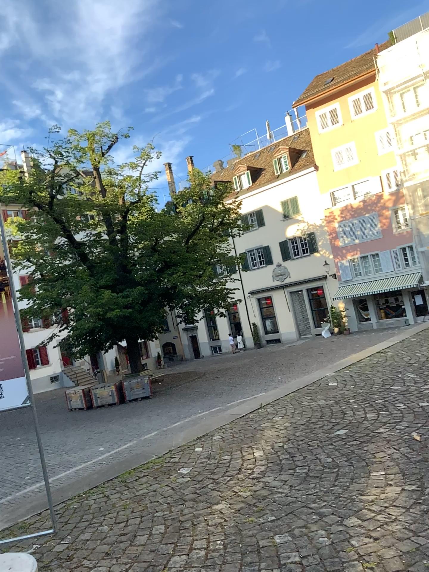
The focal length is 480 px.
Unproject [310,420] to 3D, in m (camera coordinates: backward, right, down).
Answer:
(-4.47, 0.91, 1.31)

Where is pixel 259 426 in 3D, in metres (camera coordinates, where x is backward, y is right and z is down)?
(-4.57, 0.44, 1.41)

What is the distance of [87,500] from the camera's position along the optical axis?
350 cm

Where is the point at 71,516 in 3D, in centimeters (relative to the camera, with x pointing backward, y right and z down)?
(-331, -98, 164)

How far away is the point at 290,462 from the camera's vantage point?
3561mm

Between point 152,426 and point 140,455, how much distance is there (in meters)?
0.69

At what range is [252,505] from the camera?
2975mm

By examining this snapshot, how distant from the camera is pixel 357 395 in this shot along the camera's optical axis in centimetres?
493

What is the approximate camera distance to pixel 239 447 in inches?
163

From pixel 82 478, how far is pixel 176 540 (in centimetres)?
127

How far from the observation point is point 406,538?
2.35 m

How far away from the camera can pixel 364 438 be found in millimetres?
3768

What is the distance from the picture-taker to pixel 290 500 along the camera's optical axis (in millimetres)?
2934

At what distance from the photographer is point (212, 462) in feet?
12.7
